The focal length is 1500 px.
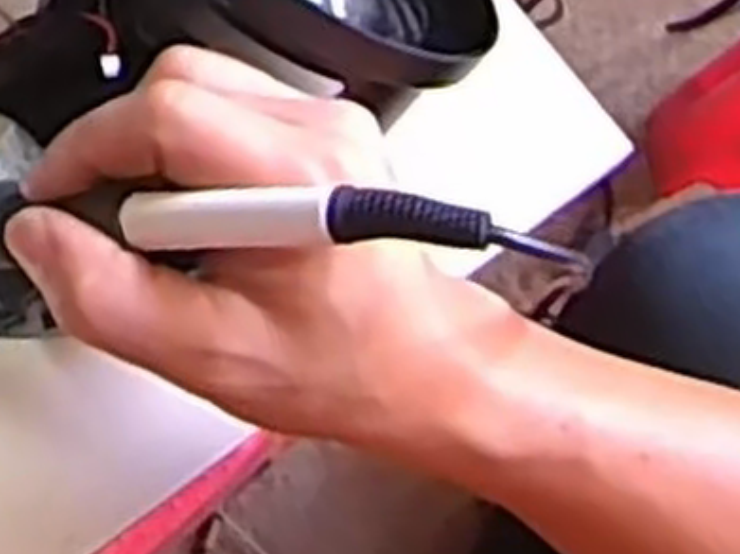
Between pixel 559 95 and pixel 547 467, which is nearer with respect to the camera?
pixel 547 467

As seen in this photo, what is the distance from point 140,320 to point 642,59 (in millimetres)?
709

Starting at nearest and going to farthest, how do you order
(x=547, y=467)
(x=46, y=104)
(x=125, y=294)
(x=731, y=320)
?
(x=125, y=294) → (x=547, y=467) → (x=46, y=104) → (x=731, y=320)

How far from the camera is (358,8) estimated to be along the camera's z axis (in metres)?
0.45

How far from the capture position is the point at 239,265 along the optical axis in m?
0.36

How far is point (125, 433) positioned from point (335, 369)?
0.435 feet

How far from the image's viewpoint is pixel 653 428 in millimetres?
423

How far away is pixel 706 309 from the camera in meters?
0.50

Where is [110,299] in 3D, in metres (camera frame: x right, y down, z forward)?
(-0.061, 0.005, 0.350)

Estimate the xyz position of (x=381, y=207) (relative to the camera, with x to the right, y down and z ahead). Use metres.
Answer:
(0.002, -0.015, 0.330)

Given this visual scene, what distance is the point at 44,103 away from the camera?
45.1 centimetres

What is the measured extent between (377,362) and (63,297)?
0.08 m

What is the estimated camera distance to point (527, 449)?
1.324ft

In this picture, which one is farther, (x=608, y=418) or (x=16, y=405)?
(x=16, y=405)

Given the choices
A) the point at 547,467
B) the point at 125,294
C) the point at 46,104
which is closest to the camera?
the point at 125,294

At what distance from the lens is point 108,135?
0.35m

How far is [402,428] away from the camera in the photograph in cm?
39.0

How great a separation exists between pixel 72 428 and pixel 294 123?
0.548 feet

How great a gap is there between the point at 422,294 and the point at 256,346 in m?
0.05

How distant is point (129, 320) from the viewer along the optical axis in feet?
1.15

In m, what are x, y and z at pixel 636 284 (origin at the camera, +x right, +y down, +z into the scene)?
(0.088, 0.002, 0.514)

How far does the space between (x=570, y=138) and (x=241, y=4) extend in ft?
0.53
